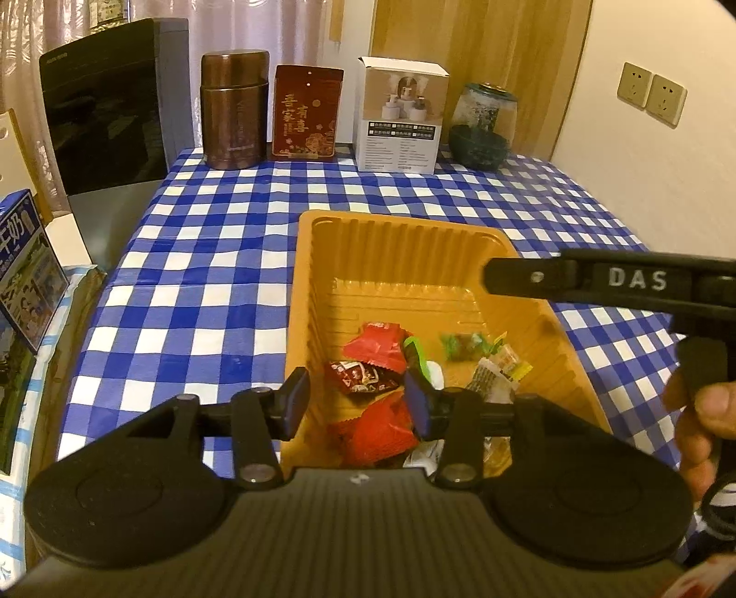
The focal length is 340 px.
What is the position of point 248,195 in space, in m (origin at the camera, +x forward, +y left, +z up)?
(0.454, 0.154, 0.134)

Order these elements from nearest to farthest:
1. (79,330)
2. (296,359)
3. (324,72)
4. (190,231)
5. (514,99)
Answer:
(296,359), (190,231), (324,72), (514,99), (79,330)

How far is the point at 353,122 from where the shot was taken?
0.60 metres

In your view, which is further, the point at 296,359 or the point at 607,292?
the point at 296,359

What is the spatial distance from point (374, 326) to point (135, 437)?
8.32 inches

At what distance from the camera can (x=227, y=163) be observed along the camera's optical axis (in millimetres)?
501

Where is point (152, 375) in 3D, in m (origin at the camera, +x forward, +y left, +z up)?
(0.236, 0.166, -0.069)

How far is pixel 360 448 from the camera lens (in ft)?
0.62

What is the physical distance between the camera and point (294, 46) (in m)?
1.12

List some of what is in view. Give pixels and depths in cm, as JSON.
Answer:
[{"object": "brown canister", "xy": [234, 111], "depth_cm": 45.3}, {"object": "white box", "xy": [400, 122], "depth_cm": 49.5}, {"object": "small green candy", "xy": [464, 345], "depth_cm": 28.8}, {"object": "black appliance", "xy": [105, 106], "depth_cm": 50.5}, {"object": "orange plastic tray", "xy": [414, 239], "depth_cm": 33.4}, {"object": "red box", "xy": [307, 113], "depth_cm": 49.4}]

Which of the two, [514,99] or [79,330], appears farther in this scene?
[79,330]

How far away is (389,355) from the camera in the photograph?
0.25 meters

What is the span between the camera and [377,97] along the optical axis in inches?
18.29

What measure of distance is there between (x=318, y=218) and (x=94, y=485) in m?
0.29

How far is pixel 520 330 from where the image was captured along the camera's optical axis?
11.01 inches

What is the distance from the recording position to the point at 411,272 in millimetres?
350

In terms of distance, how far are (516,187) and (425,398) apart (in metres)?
0.59

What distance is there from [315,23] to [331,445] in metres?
1.46
